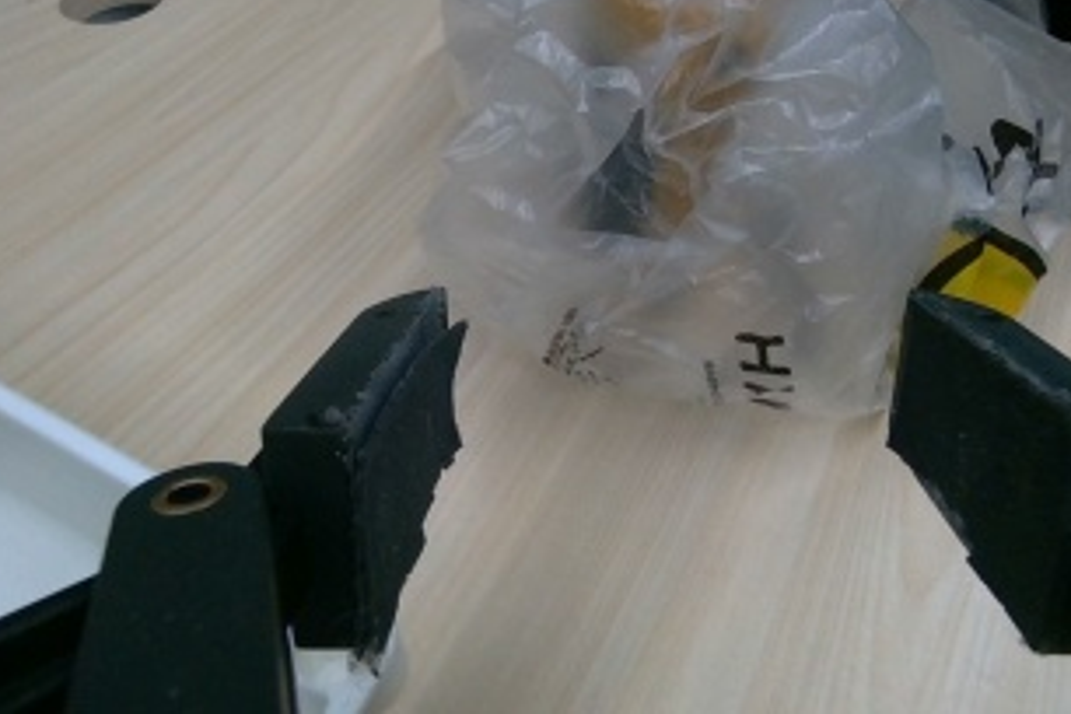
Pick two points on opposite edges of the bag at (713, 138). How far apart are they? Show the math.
True size: about 13.8 cm
Opposite edges: (465, 125), (943, 151)
Apparent size = sqrt((943 - 465)^2 + (151 - 125)^2) = 479 px
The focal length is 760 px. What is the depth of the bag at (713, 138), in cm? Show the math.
Depth = focal length * true size / apparent size = 760 * 13.8 / 479 = 21.9 cm
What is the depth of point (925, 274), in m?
0.234
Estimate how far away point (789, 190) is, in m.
0.202
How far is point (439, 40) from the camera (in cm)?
39.3
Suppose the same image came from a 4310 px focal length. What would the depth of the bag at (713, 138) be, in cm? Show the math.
Depth = focal length * true size / apparent size = 4310 * 13.8 / 479 = 124.2 cm
